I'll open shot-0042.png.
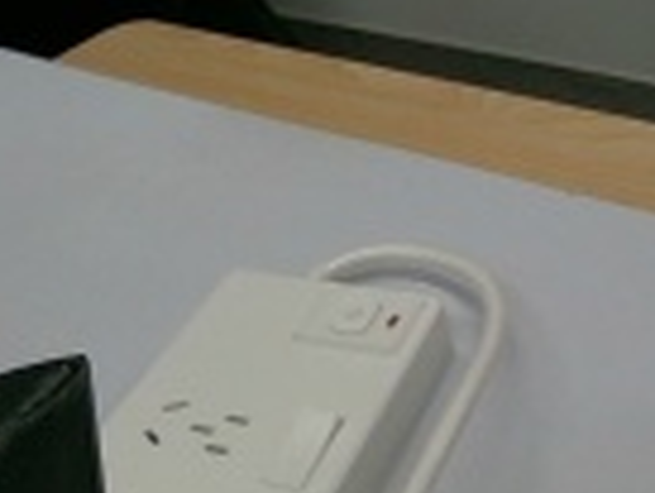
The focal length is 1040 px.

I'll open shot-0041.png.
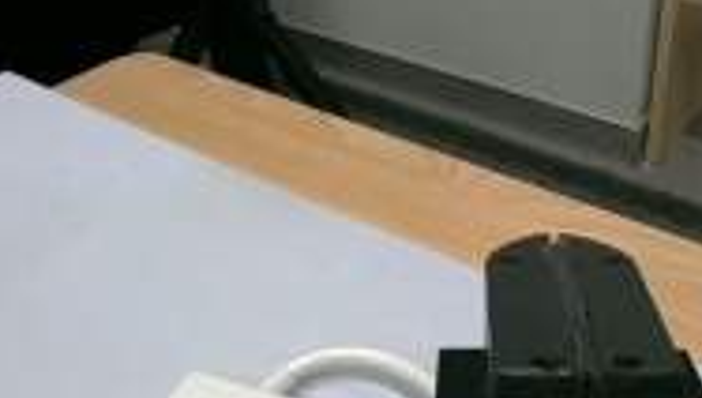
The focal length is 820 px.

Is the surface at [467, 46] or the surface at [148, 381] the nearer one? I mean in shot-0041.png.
the surface at [148, 381]
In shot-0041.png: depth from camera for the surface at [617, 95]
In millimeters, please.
1451 mm
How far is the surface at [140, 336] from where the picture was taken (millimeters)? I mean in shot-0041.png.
353 mm
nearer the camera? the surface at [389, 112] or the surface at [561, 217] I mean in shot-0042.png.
the surface at [561, 217]
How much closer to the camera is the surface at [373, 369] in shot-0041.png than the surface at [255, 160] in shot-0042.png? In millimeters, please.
195 mm
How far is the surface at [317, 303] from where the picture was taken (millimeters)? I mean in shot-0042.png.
359 mm
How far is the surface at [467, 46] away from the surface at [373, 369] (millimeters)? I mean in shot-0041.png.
1374 mm
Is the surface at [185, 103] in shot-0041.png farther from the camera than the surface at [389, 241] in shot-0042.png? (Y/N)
Y
